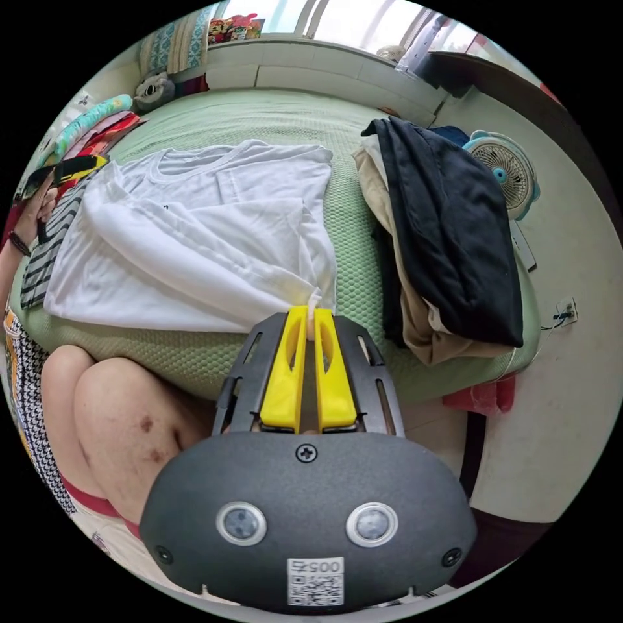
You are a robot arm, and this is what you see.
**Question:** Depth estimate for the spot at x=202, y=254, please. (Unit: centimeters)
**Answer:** 15.7 cm

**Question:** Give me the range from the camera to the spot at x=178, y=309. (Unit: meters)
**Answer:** 0.146 m

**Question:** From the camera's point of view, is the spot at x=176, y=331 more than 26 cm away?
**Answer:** no

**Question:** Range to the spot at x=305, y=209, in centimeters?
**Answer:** 18.5 cm

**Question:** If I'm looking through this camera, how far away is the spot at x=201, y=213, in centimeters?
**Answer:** 17.4 cm

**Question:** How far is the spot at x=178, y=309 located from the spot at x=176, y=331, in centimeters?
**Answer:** 2.2 cm

